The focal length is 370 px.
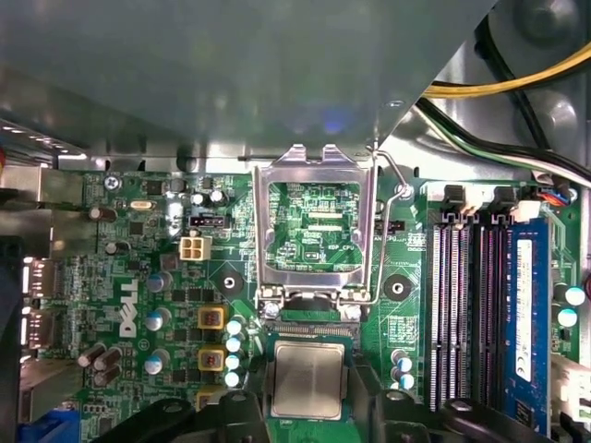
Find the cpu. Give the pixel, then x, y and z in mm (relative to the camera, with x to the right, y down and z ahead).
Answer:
(307, 376), at (5, 64, 155)

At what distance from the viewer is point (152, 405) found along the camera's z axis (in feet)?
0.322

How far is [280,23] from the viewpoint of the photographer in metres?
0.064

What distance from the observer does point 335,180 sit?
0.481 feet

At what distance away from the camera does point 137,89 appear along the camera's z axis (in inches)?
3.74

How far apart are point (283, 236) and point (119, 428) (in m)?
0.098

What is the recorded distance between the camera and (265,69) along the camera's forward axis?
82 millimetres

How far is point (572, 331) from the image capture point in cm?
15.8

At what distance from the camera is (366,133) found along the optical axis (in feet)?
0.422

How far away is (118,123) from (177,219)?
2.10 inches

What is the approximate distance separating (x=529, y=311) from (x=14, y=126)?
0.658 ft

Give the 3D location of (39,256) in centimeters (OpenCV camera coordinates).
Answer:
(-9.9, 1.2, 14.0)

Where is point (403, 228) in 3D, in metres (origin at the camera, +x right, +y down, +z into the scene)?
(0.045, 0.001, 0.154)

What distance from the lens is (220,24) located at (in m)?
0.064

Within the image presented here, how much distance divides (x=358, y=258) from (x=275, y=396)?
0.227 ft

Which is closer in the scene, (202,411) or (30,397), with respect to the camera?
(202,411)

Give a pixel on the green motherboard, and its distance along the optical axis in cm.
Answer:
(112, 278), 16.8 cm

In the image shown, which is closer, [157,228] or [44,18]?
[44,18]
